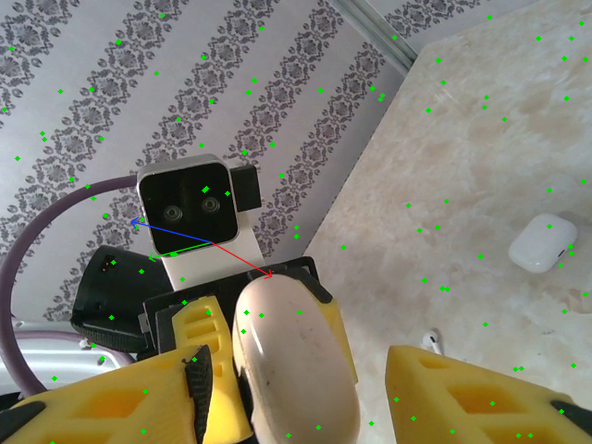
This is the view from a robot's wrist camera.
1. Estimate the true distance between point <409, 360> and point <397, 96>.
About 0.789m
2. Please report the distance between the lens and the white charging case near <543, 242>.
About 0.349m
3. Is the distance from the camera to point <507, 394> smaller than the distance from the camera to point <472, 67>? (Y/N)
Y
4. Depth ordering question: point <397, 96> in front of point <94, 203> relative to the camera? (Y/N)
N
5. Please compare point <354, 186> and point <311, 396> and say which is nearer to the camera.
Point <311, 396>
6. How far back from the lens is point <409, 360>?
About 0.079m
